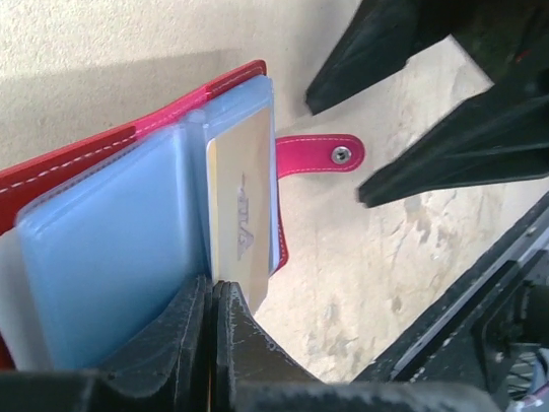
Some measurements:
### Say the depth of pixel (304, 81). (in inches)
About 9.8 in

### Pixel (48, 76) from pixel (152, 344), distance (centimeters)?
About 11.4 cm

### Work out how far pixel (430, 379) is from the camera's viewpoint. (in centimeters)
About 34.7 cm

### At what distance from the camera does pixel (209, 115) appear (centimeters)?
About 12.9 cm

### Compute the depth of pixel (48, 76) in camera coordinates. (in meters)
About 0.151 m

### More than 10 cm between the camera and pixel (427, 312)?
Yes

